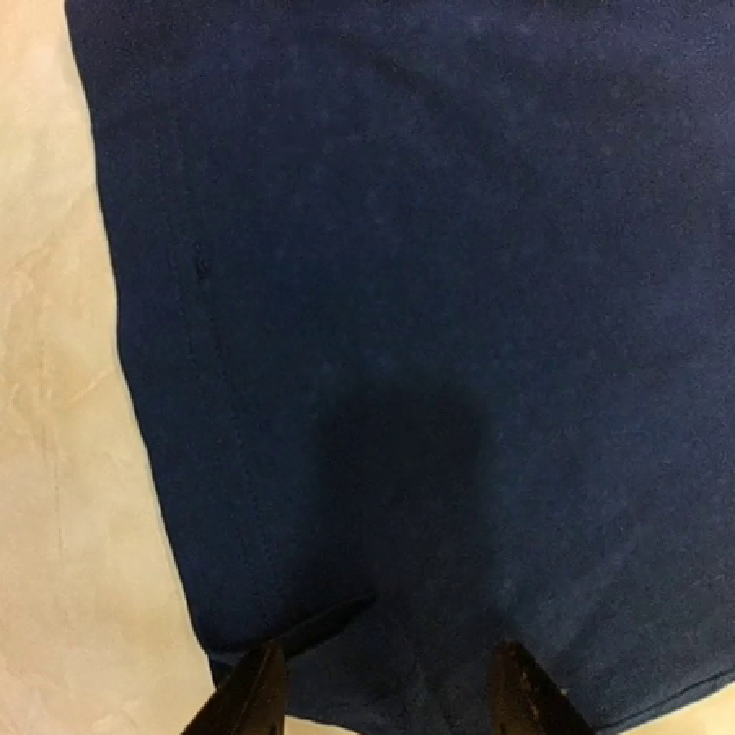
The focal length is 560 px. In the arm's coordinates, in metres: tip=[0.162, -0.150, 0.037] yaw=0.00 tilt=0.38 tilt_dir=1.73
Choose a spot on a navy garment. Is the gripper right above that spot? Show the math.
Navy garment: pixel (514, 297)
Going straight down, the gripper lands at: (396, 594)
Error right in the image: about 0.027 m
Error up in the image: about 0.070 m
Image right, in the arm's axes = (cos(yaw), sin(yaw)) = (cos(0.00), sin(0.00)) = (1.000, 0.000)
Image up, in the arm's axes = (-sin(yaw), cos(yaw)) = (0.000, 1.000)
Move = error right * image right + error up * image up = 0.027 * (1.000, 0.000) + 0.070 * (0.000, 1.000) = (0.027, 0.070) m
Goal = tip + move = (0.162, -0.150) + (0.027, 0.070) = (0.189, -0.080) m
Distance to move = sqrt(0.027^2 + 0.070^2) = 0.075 m
Lined up (within 0.02 m)? 0.075 >= 0.02, so no
